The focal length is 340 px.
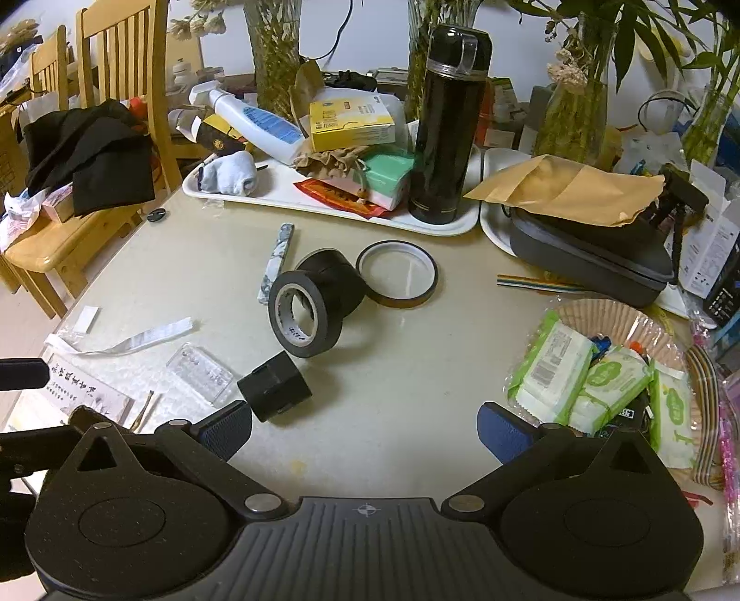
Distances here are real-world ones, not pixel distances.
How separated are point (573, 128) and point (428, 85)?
0.830 feet

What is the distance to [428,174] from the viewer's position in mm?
368

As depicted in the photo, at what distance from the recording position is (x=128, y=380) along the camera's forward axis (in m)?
0.277

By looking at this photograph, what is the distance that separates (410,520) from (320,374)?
24.6cm

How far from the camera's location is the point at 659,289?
0.275 metres

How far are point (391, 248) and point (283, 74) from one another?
0.354 metres

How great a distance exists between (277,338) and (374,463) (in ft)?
0.438

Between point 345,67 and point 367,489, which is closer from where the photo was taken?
point 367,489

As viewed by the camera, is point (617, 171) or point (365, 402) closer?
point (365, 402)

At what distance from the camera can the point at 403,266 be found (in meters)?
0.369

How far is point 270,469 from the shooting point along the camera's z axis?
9.58 inches

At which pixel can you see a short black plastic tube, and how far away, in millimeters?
(274, 391), 243 millimeters

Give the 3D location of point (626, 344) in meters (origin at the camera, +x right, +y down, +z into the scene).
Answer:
(0.284, 0.026, 0.301)

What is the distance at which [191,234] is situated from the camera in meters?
0.399

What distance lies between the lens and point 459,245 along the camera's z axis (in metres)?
0.391

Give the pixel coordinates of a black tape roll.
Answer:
(305, 315)

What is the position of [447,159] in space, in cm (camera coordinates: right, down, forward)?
(8.8, -17.7, 34.4)

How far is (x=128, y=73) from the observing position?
524mm

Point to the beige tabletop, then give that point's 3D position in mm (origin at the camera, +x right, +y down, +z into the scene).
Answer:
(416, 370), at (43, 43, 297)
